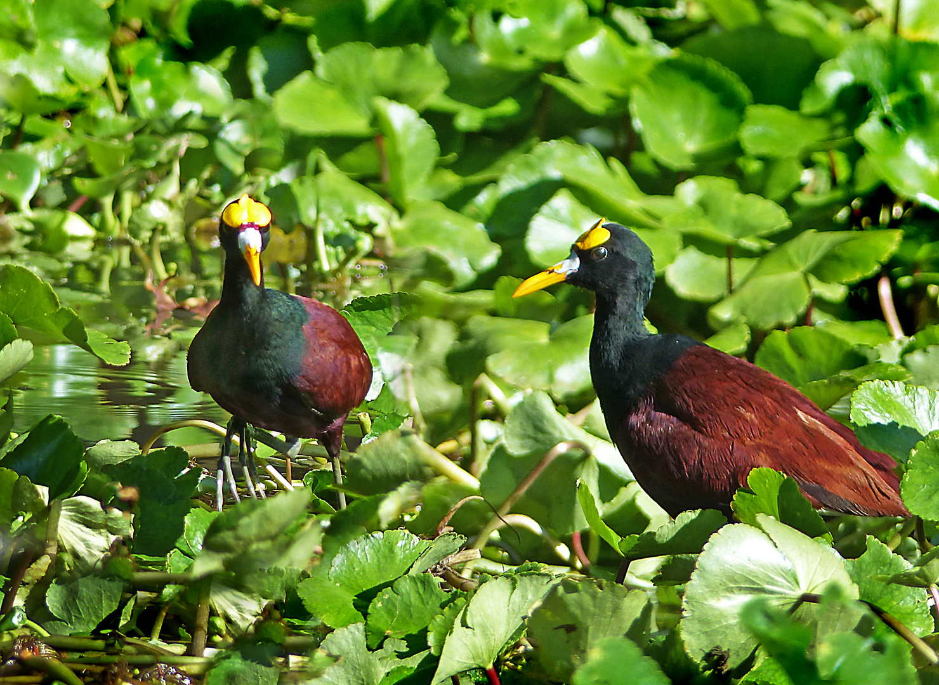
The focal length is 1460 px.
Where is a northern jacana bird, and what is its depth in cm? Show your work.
Location: (705, 399)
Edges: (539, 273), (908, 515)
Size in pixels = √((908 − 539)² + (515 − 273)²) = 441 px
Physical size ≈ 17.8 cm
Distance from the camera = focal length × physical size ÷ size in pixels = 1460 × 17.8 ÷ 441 = 58.9 cm
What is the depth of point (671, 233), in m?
0.856
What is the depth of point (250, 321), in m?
0.578
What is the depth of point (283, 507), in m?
0.482
